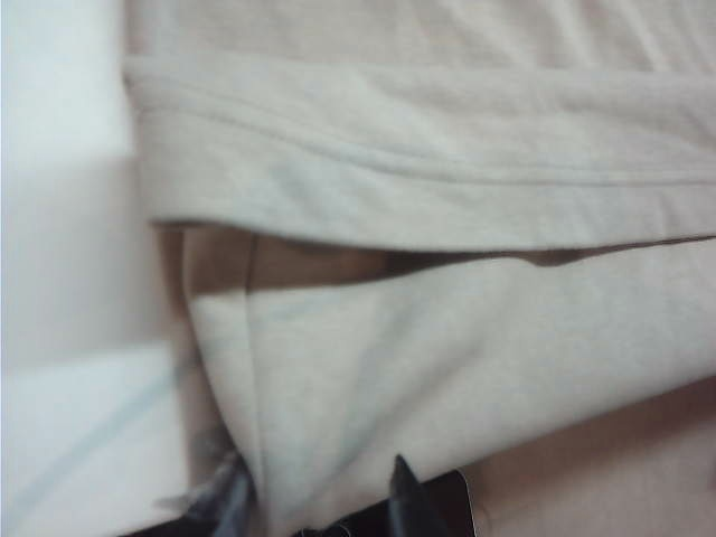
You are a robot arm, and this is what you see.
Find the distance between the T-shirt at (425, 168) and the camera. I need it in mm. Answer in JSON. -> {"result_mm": 142}
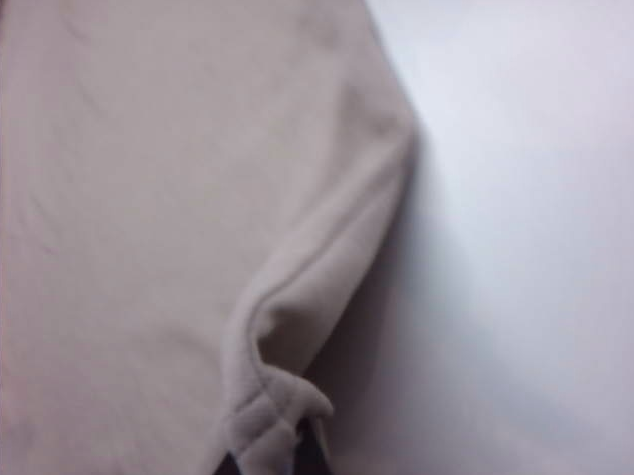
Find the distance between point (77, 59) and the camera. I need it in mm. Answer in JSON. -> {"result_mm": 348}
